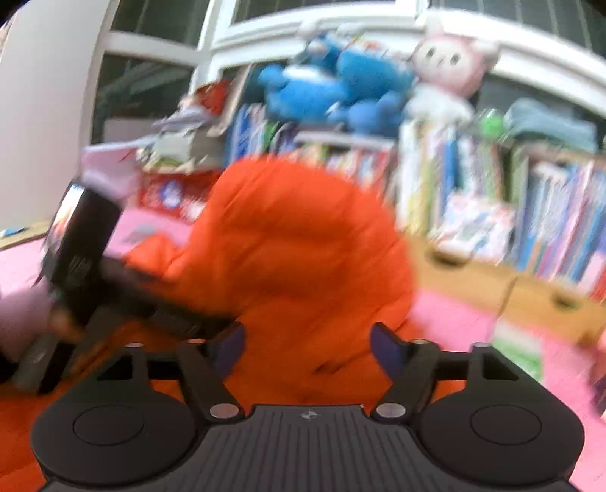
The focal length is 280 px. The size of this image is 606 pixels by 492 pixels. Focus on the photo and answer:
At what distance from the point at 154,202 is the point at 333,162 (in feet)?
1.732

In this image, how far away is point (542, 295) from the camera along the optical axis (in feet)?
1.133

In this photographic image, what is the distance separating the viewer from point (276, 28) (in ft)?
2.043

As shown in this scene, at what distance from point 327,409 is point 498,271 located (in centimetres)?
44.7

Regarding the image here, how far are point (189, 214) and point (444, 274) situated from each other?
58.5 cm

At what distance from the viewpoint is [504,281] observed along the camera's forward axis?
38.3cm

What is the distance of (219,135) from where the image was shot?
57.6cm

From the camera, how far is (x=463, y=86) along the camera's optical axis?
42.4 cm

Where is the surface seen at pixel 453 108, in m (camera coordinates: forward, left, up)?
(0.447, -0.284, 0.295)

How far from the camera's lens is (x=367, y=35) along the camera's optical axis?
1.763 feet

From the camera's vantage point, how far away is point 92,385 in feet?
0.176

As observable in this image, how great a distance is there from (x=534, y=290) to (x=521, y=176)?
0.194 m

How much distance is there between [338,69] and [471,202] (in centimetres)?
35.5

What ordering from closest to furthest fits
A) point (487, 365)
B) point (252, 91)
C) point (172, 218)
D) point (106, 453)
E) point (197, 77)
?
point (106, 453) < point (487, 365) < point (252, 91) < point (172, 218) < point (197, 77)

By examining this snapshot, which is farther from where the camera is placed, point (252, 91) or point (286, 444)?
point (252, 91)

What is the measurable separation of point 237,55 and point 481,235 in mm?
894

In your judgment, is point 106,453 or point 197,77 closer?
point 106,453

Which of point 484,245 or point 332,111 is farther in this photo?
point 332,111

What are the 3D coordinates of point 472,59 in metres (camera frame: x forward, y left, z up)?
(0.382, -0.319, 0.392)

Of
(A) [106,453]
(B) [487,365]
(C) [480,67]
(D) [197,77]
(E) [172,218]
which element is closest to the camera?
(A) [106,453]

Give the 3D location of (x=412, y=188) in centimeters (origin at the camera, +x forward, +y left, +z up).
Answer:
(49.8, -19.3, 13.3)

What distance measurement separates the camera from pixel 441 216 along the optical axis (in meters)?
0.479

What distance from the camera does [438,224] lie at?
485mm
